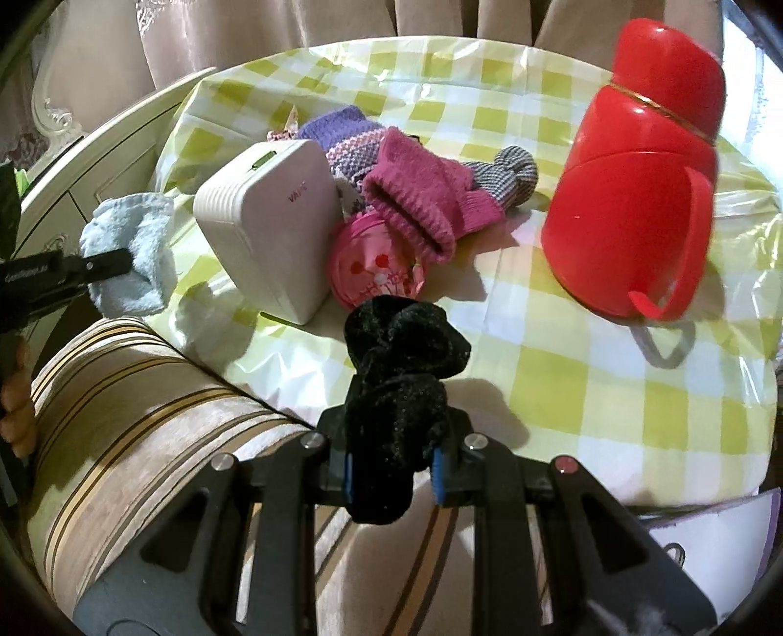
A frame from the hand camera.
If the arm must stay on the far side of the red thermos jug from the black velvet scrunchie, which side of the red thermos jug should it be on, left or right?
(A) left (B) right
B
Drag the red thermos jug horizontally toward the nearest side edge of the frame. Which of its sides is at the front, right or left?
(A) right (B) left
A
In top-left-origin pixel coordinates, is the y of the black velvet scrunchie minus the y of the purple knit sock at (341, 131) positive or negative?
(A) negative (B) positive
B
